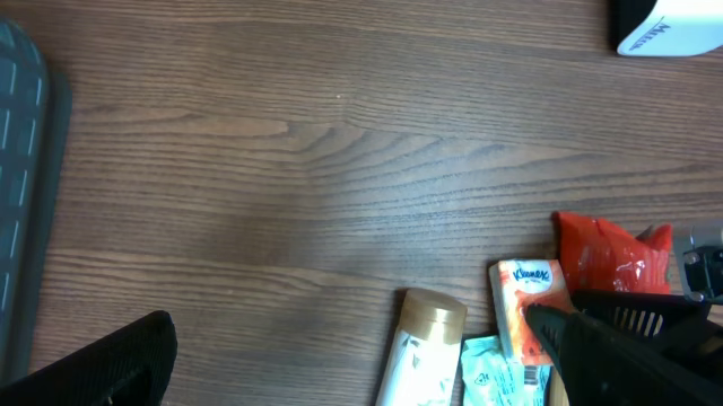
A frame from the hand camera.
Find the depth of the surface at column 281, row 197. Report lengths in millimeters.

Around 308 mm.

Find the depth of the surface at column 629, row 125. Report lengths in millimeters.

Around 323 mm.

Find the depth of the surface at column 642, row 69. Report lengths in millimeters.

Around 326 mm.

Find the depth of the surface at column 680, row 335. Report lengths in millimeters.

Around 197 mm.

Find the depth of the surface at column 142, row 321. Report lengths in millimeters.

Around 83 mm.

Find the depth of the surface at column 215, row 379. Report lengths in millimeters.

Around 298 mm.

